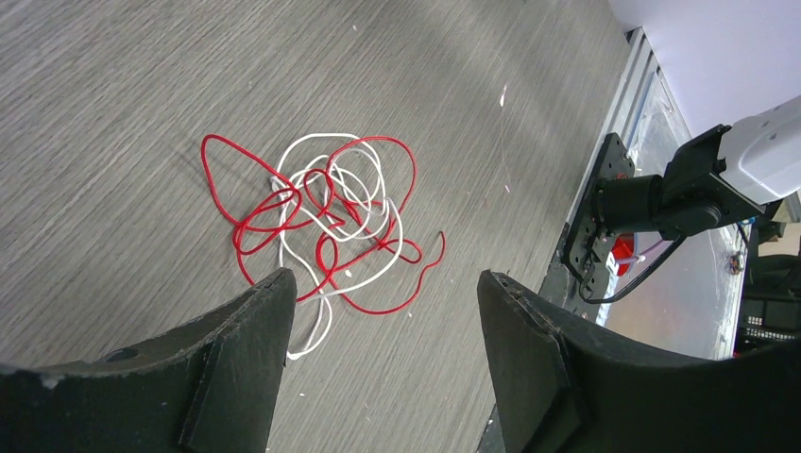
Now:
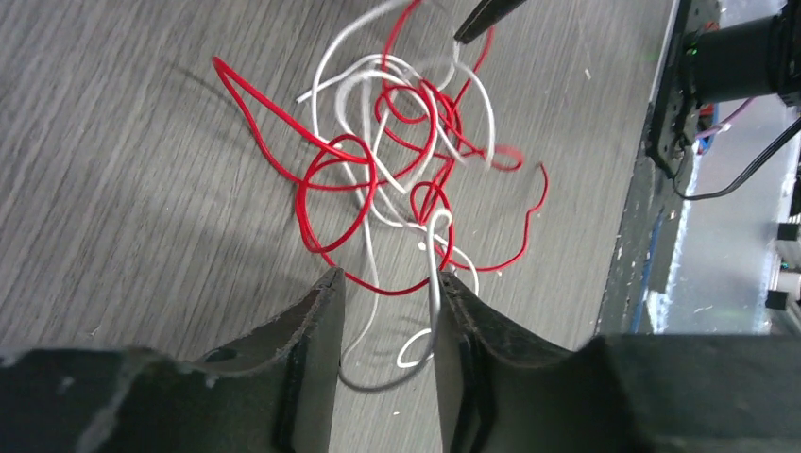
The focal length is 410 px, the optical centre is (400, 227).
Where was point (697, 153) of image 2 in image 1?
[616, 274]
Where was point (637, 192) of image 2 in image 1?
[549, 289]
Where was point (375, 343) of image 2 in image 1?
[297, 331]
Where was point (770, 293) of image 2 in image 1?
hidden
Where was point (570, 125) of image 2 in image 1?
[487, 221]
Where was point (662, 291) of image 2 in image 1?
hidden
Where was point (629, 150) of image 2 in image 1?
[543, 254]
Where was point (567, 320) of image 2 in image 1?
[469, 376]
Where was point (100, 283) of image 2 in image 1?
[131, 228]
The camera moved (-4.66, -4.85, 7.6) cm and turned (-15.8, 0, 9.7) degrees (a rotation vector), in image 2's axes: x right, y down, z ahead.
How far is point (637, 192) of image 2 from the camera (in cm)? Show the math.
Match in image 1: (549, 289)
Lens distortion: small
Corrected for the turn = (549, 289) rotated by (15.8, 0, -9.7) degrees = (548, 149)
Disparity in x = 548 − 637 = -89 px
Pixels from centre = 548 − 400 = 148 px
Depth = (focal length × move right − pixels from centre × move ahead) ÷ disparity = (410 × (-4.66) − 148 × 7.6) ÷ (-89) = (-1910.6 − 1124.8) ÷ (-89) = -3035.4 ÷ (-89) = 34.1 cm
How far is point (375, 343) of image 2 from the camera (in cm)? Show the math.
Match in image 1: (297, 331)
Lens distortion: small
Corrected for the turn = (297, 331) rotated by (15.8, 0, -9.7) degrees = (310, 231)
Disparity in y = 231 − 343 = -112 px
Pixels from centre = 231 − 227 = 4 px
Depth = (focal length × move down − pixels from centre × move ahead) ÷ disparity = (410 × (-4.85) − 4 × 7.6) ÷ (-112) = (-1988.5 − 30.4) ÷ (-112) = -2018.9 ÷ (-112) = 18.0 cm
